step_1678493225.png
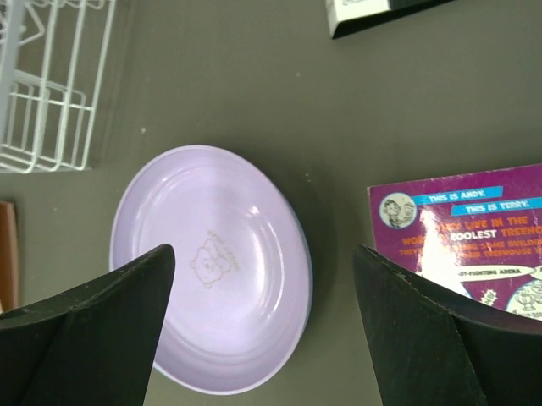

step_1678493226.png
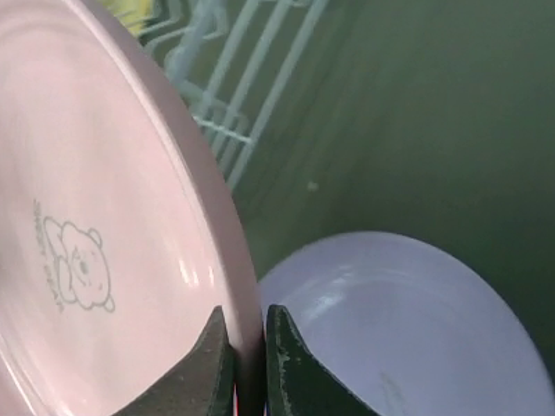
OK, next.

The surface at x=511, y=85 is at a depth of 11.9 inches.
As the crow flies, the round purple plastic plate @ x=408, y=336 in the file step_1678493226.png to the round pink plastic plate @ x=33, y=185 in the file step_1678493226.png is 7.5 inches.
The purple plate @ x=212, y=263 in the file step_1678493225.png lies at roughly 11.3 inches from the camera.
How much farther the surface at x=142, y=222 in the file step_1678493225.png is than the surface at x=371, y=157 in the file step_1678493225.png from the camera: 2.3 inches.
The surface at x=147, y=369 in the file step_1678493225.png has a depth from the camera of 4.5 inches.
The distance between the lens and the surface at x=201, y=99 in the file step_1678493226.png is 17.6 inches.
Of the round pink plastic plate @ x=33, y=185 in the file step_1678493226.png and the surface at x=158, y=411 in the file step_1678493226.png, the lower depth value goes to the surface at x=158, y=411 in the file step_1678493226.png.
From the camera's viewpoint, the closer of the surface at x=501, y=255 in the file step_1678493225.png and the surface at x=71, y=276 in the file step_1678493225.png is the surface at x=501, y=255 in the file step_1678493225.png.
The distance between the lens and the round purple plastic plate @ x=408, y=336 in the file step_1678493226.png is 10.9 inches.
